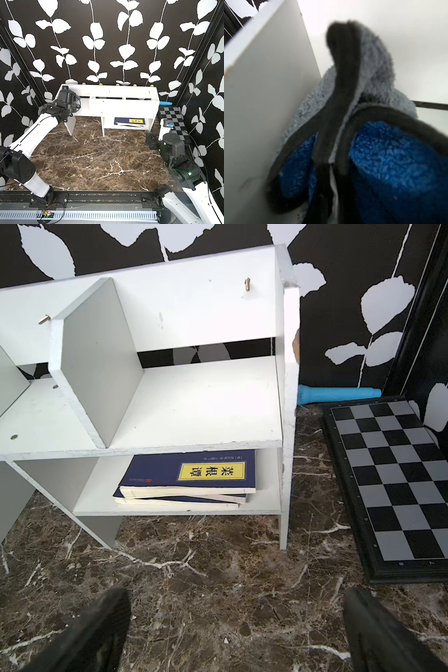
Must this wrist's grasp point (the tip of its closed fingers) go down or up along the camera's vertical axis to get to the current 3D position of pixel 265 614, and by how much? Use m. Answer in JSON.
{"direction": "down", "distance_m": 0.173}

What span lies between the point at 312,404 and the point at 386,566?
15.46 inches

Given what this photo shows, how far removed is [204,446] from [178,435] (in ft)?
0.105

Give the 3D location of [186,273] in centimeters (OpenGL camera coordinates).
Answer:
(-4.0, 17.6, -27.8)

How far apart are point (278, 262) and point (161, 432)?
7.37 inches

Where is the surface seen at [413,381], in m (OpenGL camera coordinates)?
(0.431, 0.140, -0.558)

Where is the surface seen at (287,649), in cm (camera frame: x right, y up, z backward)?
(8.7, -25.3, -32.8)

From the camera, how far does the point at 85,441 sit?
0.927ft

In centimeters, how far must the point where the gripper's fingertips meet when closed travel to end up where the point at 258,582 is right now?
33.0

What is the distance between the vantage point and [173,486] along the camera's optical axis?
33.4 cm

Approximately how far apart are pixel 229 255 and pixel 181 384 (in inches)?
5.52

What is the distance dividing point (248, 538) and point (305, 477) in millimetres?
166

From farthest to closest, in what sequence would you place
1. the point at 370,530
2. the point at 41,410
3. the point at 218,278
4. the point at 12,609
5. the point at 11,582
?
the point at 11,582
the point at 12,609
the point at 370,530
the point at 41,410
the point at 218,278

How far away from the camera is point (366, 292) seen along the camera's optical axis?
1.613 ft

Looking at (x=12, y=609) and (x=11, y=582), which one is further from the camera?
(x=11, y=582)

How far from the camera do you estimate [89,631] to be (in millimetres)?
71

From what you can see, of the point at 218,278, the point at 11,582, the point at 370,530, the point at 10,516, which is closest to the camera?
the point at 218,278

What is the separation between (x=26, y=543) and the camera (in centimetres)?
49.9

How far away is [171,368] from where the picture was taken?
0.355 m

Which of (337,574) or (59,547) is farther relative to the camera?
(59,547)

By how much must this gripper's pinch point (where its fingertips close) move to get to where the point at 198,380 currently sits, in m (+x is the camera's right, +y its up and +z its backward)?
(-0.036, 0.133, -0.232)

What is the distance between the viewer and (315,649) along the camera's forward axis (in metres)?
0.323

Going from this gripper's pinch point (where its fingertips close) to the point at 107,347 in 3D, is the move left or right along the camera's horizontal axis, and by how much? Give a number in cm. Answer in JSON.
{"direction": "left", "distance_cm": 12.7}

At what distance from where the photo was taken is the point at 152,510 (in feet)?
1.188

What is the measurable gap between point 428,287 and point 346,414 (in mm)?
253

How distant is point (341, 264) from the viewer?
0.463m

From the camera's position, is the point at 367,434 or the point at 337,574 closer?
the point at 337,574
